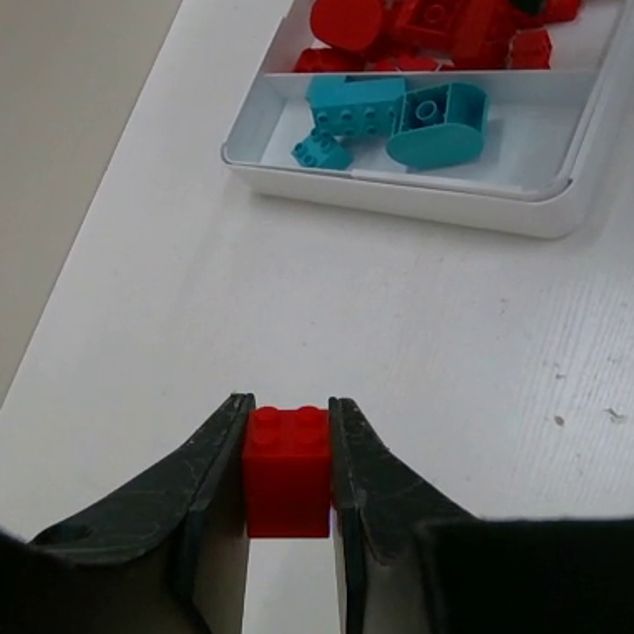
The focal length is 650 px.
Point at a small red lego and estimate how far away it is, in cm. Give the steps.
Pixel: (286, 442)
Endpoints: (287, 410), (287, 536)
Span in the image = 536 - 410 = 126 px
Real span ≈ 2.4 cm
Depth = focal length × real span / span in the image = 650 × 2.4 / 126 = 12.4 cm
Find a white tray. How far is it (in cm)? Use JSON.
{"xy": [555, 118], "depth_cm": 39.4}
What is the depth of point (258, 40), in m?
0.581
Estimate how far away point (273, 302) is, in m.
0.476
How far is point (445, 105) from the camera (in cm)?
40.4
